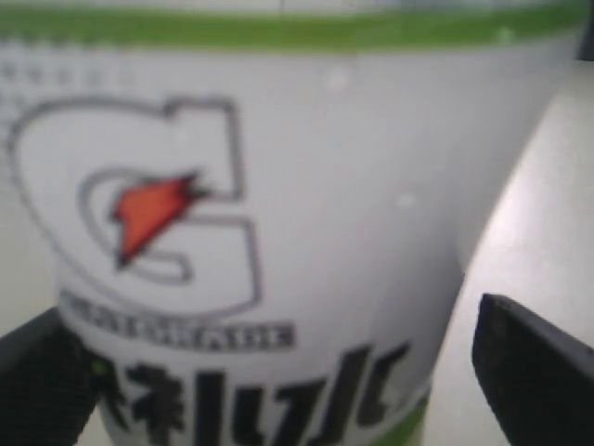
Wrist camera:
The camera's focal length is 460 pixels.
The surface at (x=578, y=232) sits 26 cm from the camera.
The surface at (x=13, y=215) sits 29 cm from the camera.
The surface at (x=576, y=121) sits 42 cm from the camera.
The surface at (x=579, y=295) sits 22 cm from the camera.
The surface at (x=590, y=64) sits 59 cm from the camera.
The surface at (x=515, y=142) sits 36 cm from the camera.
